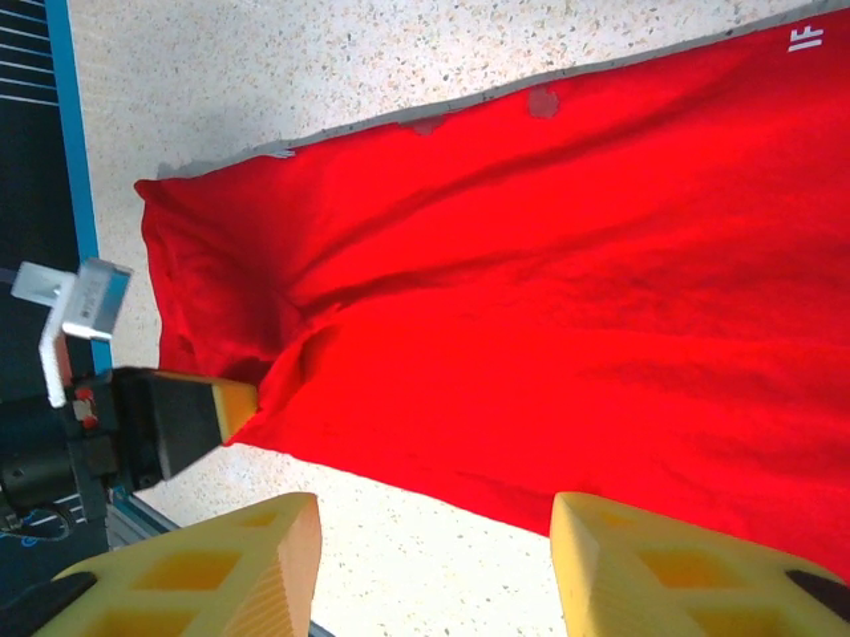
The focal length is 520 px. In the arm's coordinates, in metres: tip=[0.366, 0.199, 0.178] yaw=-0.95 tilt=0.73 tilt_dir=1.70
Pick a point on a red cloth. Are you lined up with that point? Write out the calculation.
Red cloth: pixel (497, 305)
Spot straight below the gripper: (671, 361)
Error right in the image ≈ -0.083 m
Error up in the image ≈ 0.019 m
Image right, in the arm's axes = (cos(yaw), sin(yaw)) = (cos(-0.95), sin(-0.95)) = (0.582, -0.813)
Image up, in the arm's axes = (-sin(yaw), cos(yaw)) = (0.813, 0.582)
Move = error right · image right + error up · image up = -0.083 · (0.582, -0.813) + 0.019 · (0.813, 0.582) = (-0.033, 0.079) m
Target = tip + move = (0.366, 0.199) + (-0.033, 0.079) = (0.333, 0.278) m
Distance to move = √((-0.033)² + 0.079²) = 0.086 m
Lined up (within 0.02 m)? 0.086 ≥ 0.02, so no
